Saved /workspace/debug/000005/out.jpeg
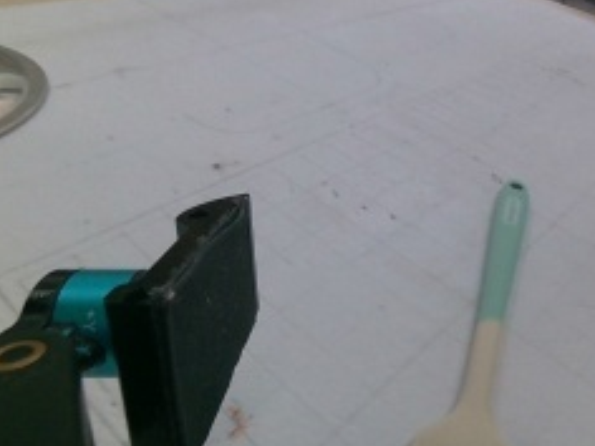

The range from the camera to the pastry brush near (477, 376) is 18.7 centimetres.
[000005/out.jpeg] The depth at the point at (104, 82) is 34.0 centimetres.
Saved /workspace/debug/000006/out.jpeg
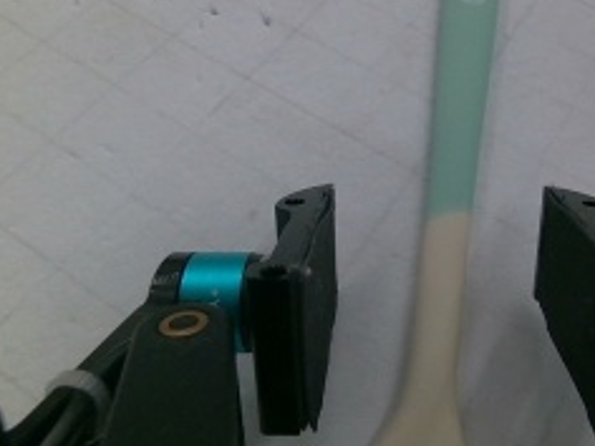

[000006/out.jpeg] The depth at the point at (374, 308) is 11.0 centimetres.
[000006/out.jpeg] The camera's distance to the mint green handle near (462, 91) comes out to 12.9 centimetres.
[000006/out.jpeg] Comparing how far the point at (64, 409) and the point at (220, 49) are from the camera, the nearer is the point at (64, 409).
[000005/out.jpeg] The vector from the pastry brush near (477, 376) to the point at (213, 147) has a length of 17.6 centimetres.
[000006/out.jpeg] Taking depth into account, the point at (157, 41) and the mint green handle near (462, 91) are 7.9 centimetres apart.
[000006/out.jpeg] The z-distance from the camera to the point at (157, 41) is 14.6 centimetres.
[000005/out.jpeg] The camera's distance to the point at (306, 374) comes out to 18.8 centimetres.
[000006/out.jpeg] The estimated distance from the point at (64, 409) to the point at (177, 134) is 7.8 centimetres.
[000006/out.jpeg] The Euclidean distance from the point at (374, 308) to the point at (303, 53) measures 7.0 centimetres.
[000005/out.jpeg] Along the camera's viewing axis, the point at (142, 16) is 42.6 centimetres out.
